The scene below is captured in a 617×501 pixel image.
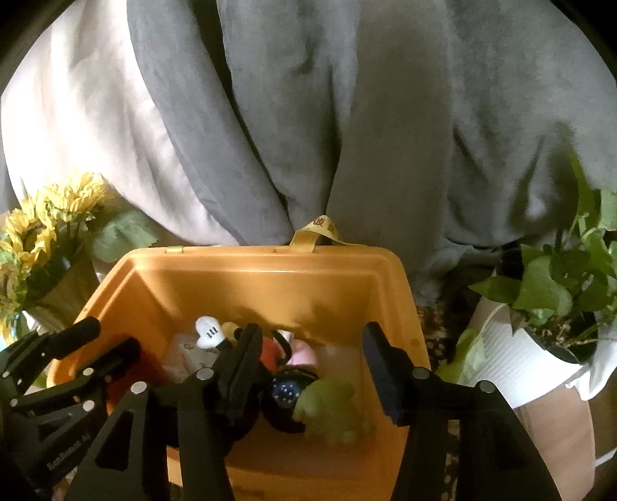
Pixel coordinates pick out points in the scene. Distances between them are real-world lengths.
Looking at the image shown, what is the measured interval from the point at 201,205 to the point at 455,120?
1.180 feet

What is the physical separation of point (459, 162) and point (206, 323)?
0.308 m

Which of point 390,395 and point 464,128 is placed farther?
point 464,128

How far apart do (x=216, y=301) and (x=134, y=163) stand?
208 mm

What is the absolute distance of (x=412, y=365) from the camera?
3.14 inches

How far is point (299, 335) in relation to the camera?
264mm

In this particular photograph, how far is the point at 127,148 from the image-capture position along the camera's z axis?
0.203 metres

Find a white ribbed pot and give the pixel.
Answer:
(528, 366)

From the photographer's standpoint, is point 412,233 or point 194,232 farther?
point 194,232

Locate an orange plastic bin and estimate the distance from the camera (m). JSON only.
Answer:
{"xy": [250, 277], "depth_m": 0.213}

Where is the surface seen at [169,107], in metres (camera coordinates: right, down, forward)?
(-0.131, -0.144, 0.152)

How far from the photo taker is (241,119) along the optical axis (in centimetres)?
17.4

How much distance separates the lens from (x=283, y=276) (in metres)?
0.210

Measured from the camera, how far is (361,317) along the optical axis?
23.6cm

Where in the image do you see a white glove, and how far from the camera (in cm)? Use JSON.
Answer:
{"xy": [210, 331], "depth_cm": 16.7}

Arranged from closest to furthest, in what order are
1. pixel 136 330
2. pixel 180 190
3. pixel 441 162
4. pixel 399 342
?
pixel 399 342, pixel 441 162, pixel 136 330, pixel 180 190

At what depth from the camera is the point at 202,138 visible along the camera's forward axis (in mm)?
173

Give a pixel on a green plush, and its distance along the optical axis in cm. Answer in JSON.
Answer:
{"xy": [331, 408], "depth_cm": 15.2}

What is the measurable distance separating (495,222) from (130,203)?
1.529 ft

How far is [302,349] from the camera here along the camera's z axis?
0.227 m

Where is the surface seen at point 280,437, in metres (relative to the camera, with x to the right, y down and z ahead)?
(-0.032, 0.173, 0.192)
